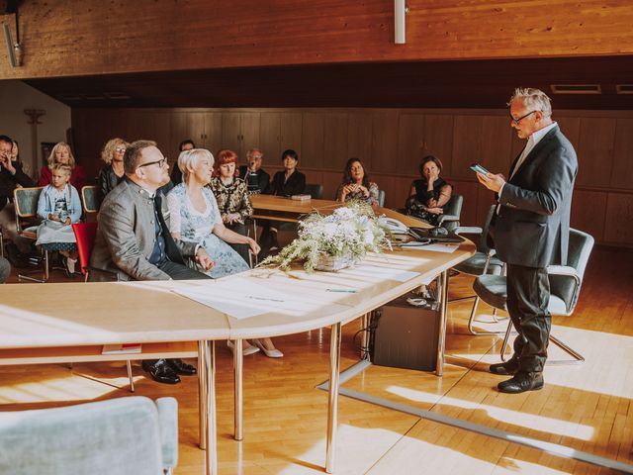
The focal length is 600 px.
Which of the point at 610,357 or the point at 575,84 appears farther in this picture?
the point at 575,84

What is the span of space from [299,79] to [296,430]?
26.7 feet

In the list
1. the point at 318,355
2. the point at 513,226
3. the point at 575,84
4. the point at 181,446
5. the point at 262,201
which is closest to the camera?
the point at 181,446

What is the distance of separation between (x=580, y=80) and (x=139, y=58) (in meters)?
6.44

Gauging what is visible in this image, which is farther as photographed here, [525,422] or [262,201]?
[262,201]

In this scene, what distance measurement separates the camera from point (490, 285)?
4.47 m

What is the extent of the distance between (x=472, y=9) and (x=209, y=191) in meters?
3.54

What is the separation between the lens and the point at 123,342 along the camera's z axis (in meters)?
2.32

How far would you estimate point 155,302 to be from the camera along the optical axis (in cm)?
274

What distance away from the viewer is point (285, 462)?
9.87 ft

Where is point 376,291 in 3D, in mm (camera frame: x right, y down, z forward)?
(306, 276, 3070)

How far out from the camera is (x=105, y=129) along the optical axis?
15172 mm

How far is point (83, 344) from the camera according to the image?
2375 mm

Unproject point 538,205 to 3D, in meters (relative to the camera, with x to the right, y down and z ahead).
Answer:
(1.32, -0.19, 3.55)

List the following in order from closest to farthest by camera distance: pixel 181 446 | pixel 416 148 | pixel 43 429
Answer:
pixel 43 429
pixel 181 446
pixel 416 148

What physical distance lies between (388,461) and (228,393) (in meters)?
1.22

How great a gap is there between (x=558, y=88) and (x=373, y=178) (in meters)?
3.88

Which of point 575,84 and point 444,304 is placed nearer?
point 444,304

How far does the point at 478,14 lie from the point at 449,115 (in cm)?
441

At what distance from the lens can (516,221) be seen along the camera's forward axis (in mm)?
3732

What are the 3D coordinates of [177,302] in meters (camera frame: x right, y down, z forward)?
(-0.64, 0.30, 2.75)

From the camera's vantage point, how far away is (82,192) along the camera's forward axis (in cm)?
672

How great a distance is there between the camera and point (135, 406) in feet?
4.75
